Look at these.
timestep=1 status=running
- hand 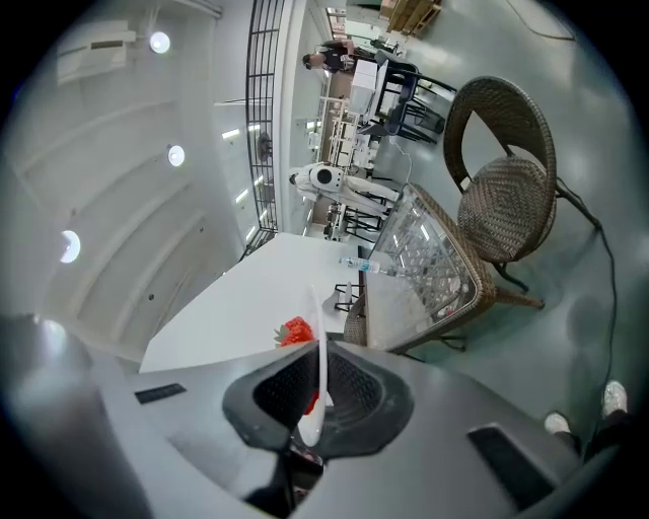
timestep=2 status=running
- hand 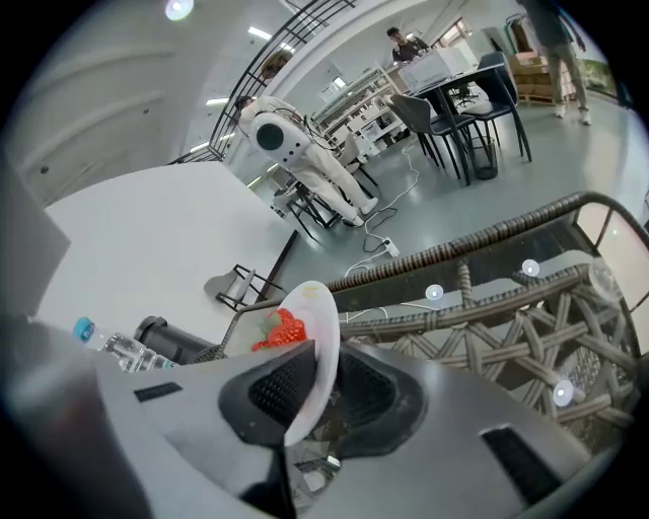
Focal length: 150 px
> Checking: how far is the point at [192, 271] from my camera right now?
1.39 meters.
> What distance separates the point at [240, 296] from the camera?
1.37 meters.
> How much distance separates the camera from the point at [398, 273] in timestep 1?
0.58 meters.
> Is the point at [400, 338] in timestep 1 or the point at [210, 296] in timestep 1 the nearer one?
The point at [400, 338] in timestep 1.
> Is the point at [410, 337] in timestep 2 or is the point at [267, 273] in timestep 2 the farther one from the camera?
The point at [267, 273] in timestep 2.
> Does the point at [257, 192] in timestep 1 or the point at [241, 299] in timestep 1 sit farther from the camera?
The point at [257, 192] in timestep 1.
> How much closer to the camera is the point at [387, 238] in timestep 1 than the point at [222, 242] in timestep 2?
1.02 meters.
